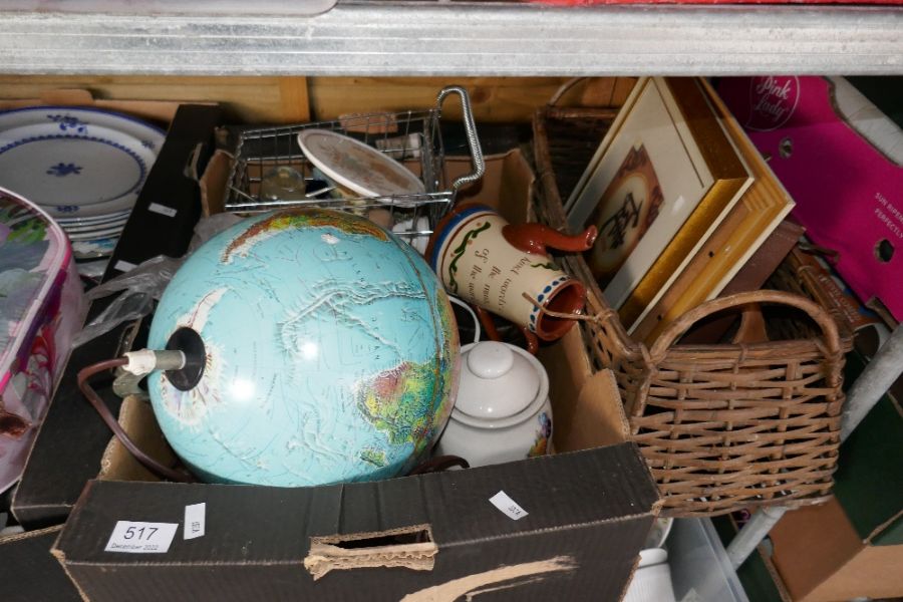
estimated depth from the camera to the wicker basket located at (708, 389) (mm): 896
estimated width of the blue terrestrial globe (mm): 235
